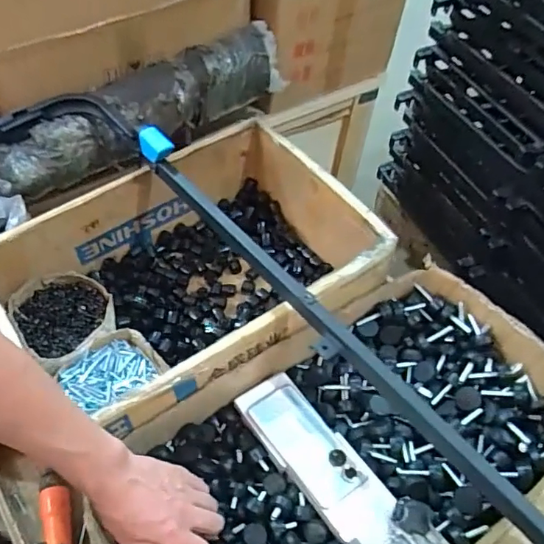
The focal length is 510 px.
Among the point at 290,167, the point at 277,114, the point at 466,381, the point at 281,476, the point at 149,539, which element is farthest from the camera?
the point at 277,114

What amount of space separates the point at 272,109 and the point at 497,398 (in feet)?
2.620

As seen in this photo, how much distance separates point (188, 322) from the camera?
0.809 meters

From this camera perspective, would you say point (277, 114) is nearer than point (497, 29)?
Yes

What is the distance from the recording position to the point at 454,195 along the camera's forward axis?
1758mm

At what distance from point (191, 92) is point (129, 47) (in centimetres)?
15.8

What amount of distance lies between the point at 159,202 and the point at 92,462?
48.6 cm

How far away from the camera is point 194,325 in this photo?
80.6 centimetres

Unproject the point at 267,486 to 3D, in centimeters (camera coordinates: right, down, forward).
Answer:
(-0.5, 27.3, 62.0)

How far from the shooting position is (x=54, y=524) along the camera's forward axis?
621 millimetres

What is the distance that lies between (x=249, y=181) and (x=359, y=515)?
61.5 cm

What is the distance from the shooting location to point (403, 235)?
1.825m

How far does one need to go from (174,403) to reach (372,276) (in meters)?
0.325

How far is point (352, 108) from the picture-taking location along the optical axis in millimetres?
1354

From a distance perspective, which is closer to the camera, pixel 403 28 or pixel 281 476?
pixel 281 476

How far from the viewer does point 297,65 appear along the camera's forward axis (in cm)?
118.6

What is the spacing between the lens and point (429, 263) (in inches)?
30.17

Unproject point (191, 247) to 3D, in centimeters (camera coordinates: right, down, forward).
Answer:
(-14.7, -4.2, 91.7)

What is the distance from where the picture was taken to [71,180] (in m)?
0.901

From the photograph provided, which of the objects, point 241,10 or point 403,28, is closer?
point 241,10

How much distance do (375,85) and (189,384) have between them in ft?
3.277

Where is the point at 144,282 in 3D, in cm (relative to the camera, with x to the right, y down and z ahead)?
(-21.9, 1.8, 85.3)

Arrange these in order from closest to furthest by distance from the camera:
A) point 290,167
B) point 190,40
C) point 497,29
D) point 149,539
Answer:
point 149,539 < point 290,167 < point 190,40 < point 497,29
